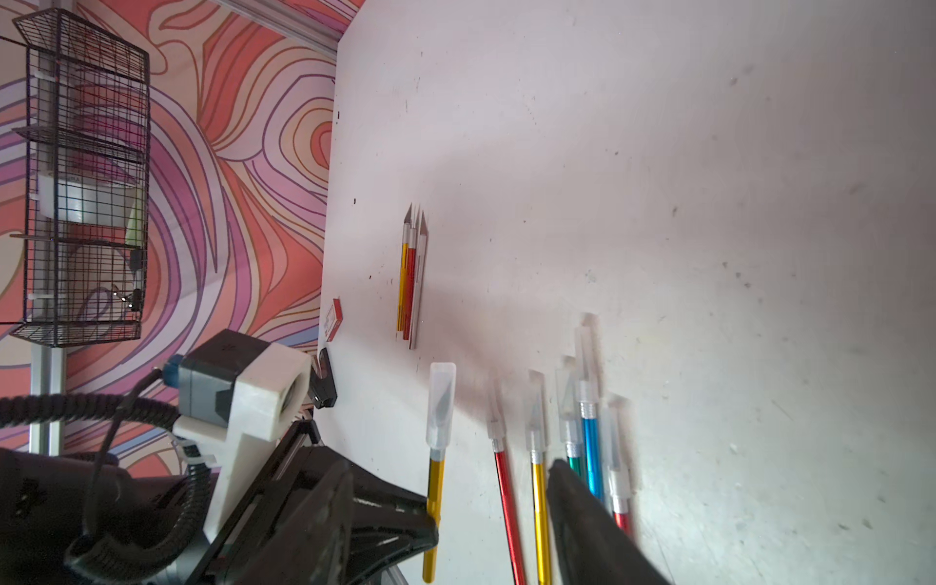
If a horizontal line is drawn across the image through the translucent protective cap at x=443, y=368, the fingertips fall below it.
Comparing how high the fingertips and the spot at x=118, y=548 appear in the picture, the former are higher.
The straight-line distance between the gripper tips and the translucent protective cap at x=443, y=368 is 7.2 centimeters.
